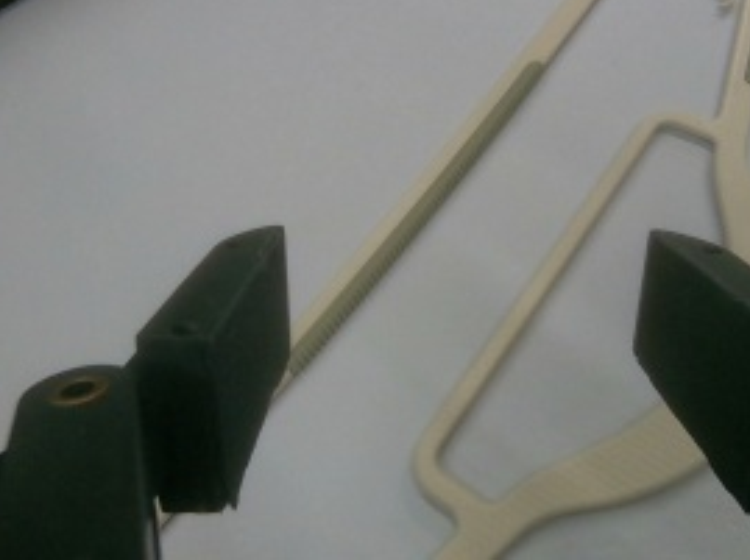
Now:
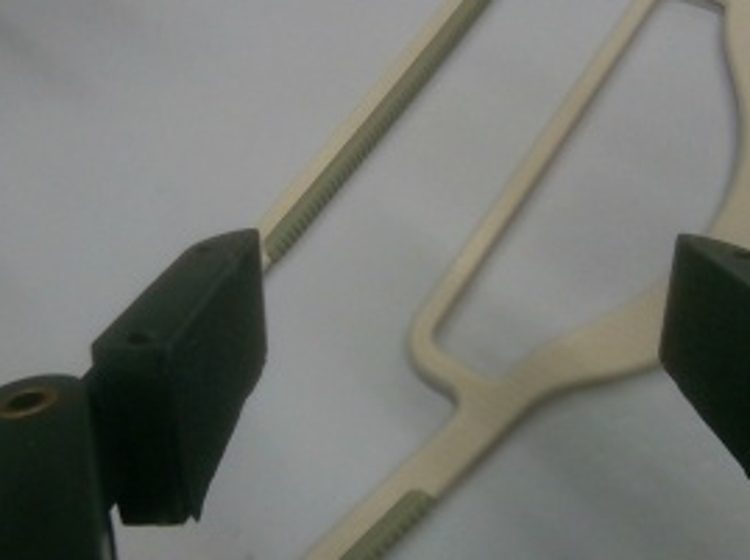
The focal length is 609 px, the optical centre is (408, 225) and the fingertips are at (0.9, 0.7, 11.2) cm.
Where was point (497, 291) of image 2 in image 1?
[495, 419]
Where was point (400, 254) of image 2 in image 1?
[409, 376]
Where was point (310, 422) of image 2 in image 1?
[321, 535]
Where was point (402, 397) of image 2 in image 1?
[406, 517]
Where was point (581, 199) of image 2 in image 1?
[577, 328]
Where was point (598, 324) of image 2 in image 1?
[589, 453]
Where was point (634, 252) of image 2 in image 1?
[624, 382]
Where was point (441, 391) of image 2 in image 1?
[443, 511]
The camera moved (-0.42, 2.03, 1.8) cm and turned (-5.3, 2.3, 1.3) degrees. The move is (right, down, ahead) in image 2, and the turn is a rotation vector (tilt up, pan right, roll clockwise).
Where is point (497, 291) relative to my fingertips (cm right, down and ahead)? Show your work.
In image 1: (495, 419)
Lens distortion: small
Without the rotation = (495, 419) rotated by (5.3, -2.3, -1.3) degrees = (472, 356)
Parallax in y = 356 - 291 = 65 px
Pixels from centre = 356 - 225 = 131 px
Depth = (focal length · move down - pixels from centre · move ahead) / parallax = (609 · 2.03 - 131 · 1.8) / 65 = (1236.27 - 235.8) / 65 = 1000.47 / 65 = 15.4 cm
Right of the camera = (x - centre x) · depth / focal length = (497 - 408) · 15.4 / 609 = 2.3 cm
Down from the camera = (y - centre y) · depth / focal length = (291 - 225) · 15.4 / 609 = 1.7 cm
Offset = (right, down, depth) - fingertips = (2.3, 1.7, 15.4) - (0.9, 0.7, 11.2) = (1.4, 1.0, 4.2) cm
Between the fingers? no
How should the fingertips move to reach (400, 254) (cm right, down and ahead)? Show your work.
In image 1: (409, 376)
Lens distortion: small
Without the rotation = (409, 376) rotated by (5.3, -2.3, -1.3) degrees = (387, 318)
Parallax in y = 318 - 254 = 64 px
Pixels from centre = 318 - 225 = 93 px
Depth = (focal length · move down - pixels from centre · move ahead) / parallax = (609 · 2.03 - 93 · 1.8) / 64 = (1236.27 - 167.4) / 64 = 1068.87 / 64 = 16.7 cm
Right of the camera = (x - centre x) · depth / focal length = (400 - 408) · 16.7 / 609 = -0.2 cm
Down from the camera = (y - centre y) · depth / focal length = (254 - 225) · 16.7 / 609 = 0.8 cm
Offset = (right, down, depth) - fingertips = (-0.2, 0.8, 16.7) - (0.9, 0.7, 11.2) = (-1.1, 0.1, 5.5) cm
Between the fingers? no
